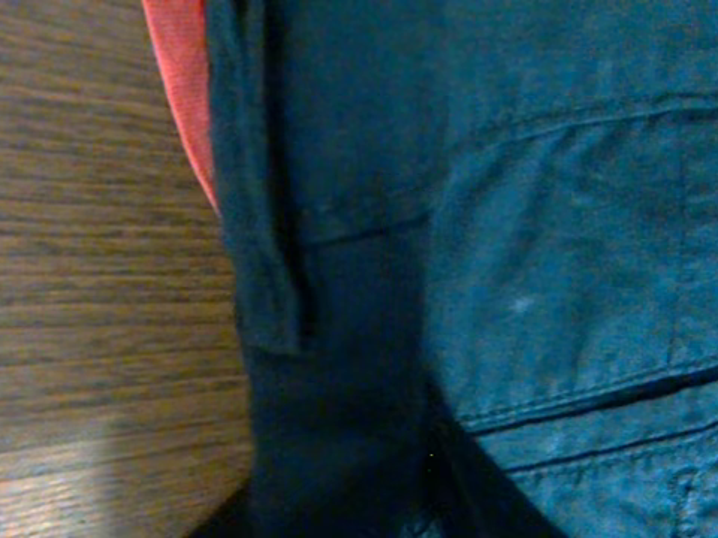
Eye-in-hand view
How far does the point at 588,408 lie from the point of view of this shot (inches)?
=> 6.2 inches
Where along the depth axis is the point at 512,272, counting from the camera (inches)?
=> 5.4 inches
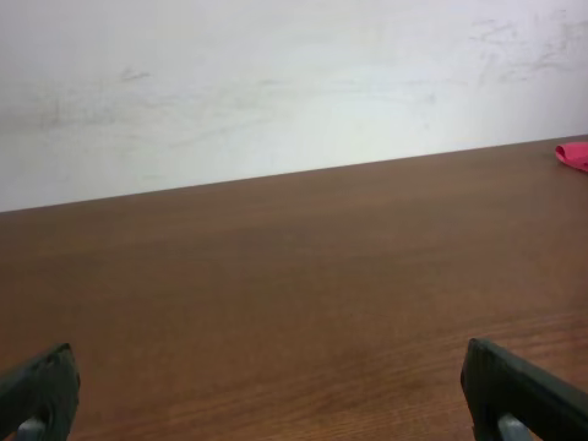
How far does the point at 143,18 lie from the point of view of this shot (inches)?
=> 20.1 inches
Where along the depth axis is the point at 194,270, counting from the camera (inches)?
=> 17.1 inches
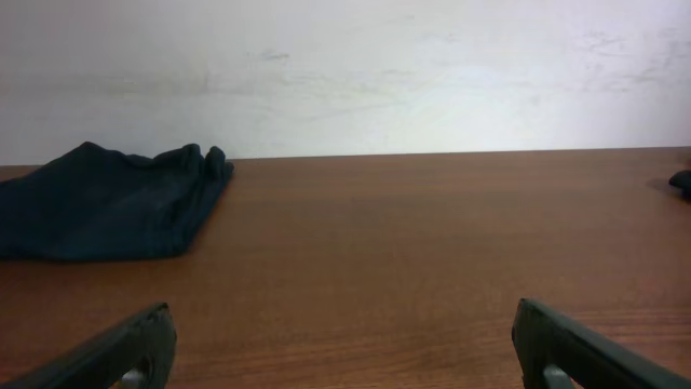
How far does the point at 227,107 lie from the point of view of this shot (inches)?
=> 23.2 inches
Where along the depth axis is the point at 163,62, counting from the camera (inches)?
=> 21.5 inches
